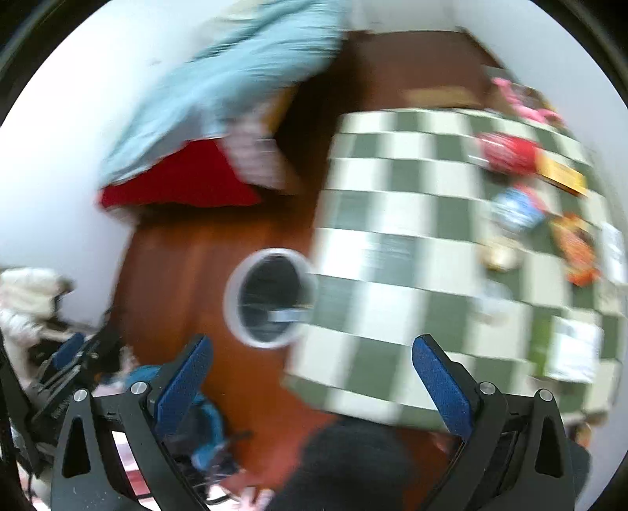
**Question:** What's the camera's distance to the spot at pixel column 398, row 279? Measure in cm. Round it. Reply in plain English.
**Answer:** In this image, the depth of the spot at pixel column 398, row 279 is roughly 32 cm.

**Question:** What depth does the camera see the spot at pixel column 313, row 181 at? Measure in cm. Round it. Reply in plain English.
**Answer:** From where the picture was taken, the spot at pixel column 313, row 181 is about 103 cm away.

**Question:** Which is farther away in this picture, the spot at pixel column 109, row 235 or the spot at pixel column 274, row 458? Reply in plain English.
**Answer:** Between the spot at pixel column 109, row 235 and the spot at pixel column 274, row 458, the object deeper in the scene is the spot at pixel column 109, row 235.

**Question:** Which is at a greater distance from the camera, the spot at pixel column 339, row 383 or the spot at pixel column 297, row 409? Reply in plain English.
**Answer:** Comparing the spot at pixel column 297, row 409 and the spot at pixel column 339, row 383, the more distant object is the spot at pixel column 297, row 409.

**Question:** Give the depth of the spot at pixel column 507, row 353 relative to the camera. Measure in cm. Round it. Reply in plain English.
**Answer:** The spot at pixel column 507, row 353 is at a depth of 22 cm.

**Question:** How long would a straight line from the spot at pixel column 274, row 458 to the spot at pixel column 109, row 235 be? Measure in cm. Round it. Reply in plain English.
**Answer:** The 3D distance between the spot at pixel column 274, row 458 and the spot at pixel column 109, row 235 comes to 187 cm.

